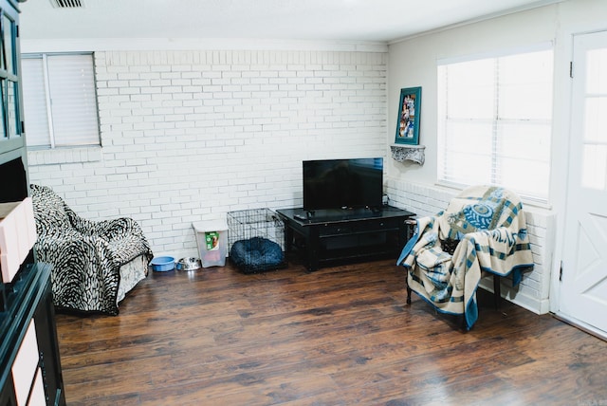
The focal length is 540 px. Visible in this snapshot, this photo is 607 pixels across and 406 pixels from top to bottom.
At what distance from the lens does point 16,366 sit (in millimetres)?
1749

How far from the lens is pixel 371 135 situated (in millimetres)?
6188

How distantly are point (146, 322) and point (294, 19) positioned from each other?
2689 mm

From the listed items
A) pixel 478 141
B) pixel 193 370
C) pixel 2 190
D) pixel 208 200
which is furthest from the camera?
pixel 208 200

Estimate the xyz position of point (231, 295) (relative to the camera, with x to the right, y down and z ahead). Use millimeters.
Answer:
(-624, 805, 4664)

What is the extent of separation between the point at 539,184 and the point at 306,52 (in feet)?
9.32

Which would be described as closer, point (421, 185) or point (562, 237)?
point (562, 237)

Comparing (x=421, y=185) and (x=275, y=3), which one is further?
(x=421, y=185)

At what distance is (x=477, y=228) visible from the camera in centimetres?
418

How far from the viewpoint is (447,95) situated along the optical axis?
5180 millimetres

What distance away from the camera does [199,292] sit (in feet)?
15.6

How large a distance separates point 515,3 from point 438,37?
1249 millimetres

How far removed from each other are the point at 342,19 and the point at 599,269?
8.94ft

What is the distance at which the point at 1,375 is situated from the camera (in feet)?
5.06

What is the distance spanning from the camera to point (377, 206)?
221 inches

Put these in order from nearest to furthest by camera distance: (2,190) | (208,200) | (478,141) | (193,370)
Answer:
1. (2,190)
2. (193,370)
3. (478,141)
4. (208,200)

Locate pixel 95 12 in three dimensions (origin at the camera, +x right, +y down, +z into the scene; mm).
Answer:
(-1502, -1372, 3863)

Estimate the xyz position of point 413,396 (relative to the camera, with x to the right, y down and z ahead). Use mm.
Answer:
(615, 1079, 2980)

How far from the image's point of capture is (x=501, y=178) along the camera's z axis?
4566 millimetres

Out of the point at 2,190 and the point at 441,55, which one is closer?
the point at 2,190

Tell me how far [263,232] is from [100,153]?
1.87 meters

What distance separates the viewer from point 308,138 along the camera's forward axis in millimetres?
5941

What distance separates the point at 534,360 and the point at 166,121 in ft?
13.0
